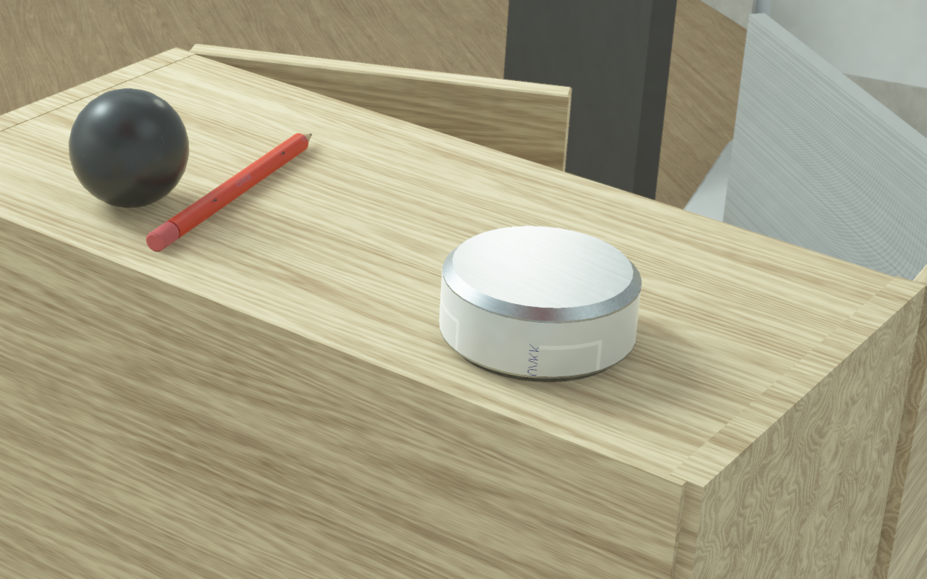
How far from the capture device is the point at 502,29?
5.626m

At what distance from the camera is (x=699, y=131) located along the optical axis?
503.1 centimetres

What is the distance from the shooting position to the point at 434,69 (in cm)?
531.7

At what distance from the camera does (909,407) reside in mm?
953

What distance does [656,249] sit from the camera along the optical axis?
3.089 feet

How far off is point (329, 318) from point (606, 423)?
0.459ft

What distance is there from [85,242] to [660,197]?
3.801 metres

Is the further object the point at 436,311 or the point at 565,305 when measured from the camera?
the point at 436,311

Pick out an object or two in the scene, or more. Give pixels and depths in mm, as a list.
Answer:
- pen [226,192]: 952 mm
- ball [129,148]: 914 mm

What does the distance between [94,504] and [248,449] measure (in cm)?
12.0

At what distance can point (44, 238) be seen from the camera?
0.920 meters

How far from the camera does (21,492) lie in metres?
1.001

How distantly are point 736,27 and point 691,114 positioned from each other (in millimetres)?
726

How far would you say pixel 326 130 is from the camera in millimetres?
1048

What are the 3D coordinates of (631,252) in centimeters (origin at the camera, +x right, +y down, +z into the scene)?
(7.9, -1.7, 93.7)

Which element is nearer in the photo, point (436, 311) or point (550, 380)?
point (550, 380)

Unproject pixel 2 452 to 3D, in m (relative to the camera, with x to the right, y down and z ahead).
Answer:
(-0.232, 0.082, 0.998)

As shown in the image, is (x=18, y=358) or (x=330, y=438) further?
(x=18, y=358)
